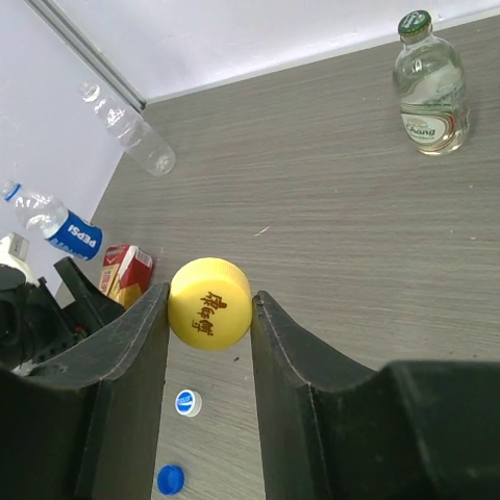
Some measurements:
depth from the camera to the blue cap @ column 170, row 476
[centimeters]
roughly 46.7 centimeters

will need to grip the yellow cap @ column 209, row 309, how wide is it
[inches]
roughly 1.1 inches

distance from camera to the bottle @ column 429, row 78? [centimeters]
roughly 39.5 centimeters

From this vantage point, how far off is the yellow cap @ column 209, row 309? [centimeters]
roughly 13.3 centimeters

